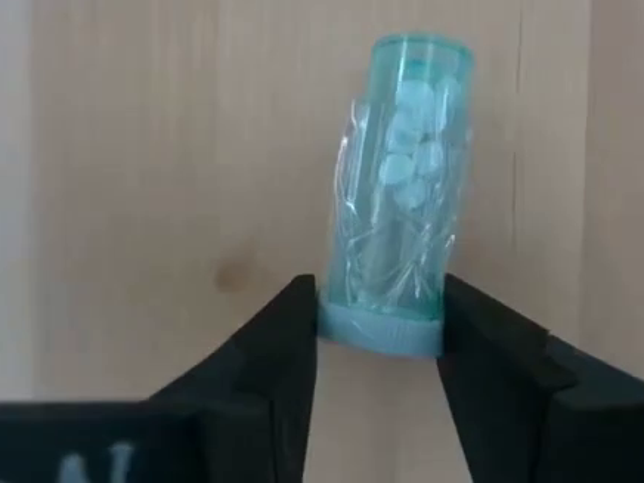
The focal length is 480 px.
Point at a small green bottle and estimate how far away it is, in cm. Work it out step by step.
Pixel: (399, 194)
Endpoints: (375, 352), (419, 34)
Span in pixels = sqrt((419 - 375)^2 + (352 - 34)^2) = 321 px
True span: about 6.3 cm
Depth = focal length * true span / span in pixels = 480 * 6.3 / 321 = 9.4 cm
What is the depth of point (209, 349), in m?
0.122
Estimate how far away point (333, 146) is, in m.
0.119
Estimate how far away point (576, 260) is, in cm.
12.0
